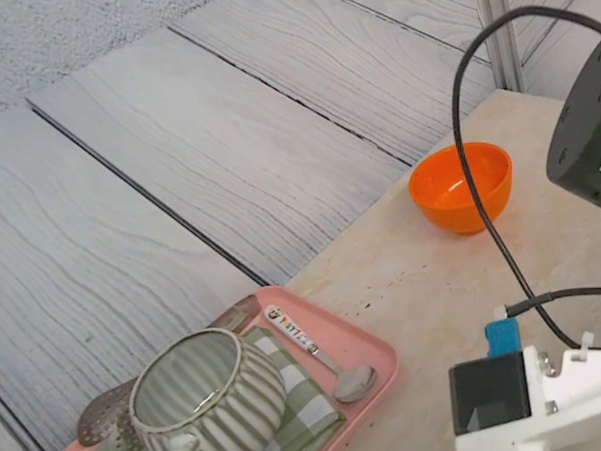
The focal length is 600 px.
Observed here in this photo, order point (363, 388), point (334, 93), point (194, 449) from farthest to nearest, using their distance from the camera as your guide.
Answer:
point (334, 93)
point (363, 388)
point (194, 449)

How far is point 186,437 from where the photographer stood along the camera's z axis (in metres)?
0.466

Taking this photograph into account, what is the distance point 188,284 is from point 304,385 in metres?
0.169

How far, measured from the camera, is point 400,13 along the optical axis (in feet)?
2.382

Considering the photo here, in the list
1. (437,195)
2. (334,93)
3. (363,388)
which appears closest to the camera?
(363,388)

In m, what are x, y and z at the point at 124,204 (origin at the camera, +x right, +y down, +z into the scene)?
(-0.137, -0.015, 0.616)

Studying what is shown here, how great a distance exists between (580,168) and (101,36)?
0.487m

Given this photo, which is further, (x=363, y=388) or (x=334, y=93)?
(x=334, y=93)

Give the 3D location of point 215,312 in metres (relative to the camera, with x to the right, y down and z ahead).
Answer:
(-0.074, 0.084, 0.670)

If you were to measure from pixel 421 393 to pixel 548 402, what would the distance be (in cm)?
30.9

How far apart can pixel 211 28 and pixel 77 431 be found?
13.76 inches

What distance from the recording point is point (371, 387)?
517 mm

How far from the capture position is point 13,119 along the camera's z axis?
0.569m

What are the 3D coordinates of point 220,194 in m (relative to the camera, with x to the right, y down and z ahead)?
(-0.067, -0.026, 0.659)

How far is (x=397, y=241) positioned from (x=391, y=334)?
12.0 centimetres

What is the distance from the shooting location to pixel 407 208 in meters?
0.681

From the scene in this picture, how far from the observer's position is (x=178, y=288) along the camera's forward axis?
0.651 meters

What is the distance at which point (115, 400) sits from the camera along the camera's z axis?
2.012ft

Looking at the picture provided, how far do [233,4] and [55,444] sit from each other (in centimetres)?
38.9

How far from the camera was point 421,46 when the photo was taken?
753 mm

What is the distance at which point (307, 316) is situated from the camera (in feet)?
2.022

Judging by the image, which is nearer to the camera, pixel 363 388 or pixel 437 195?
pixel 363 388
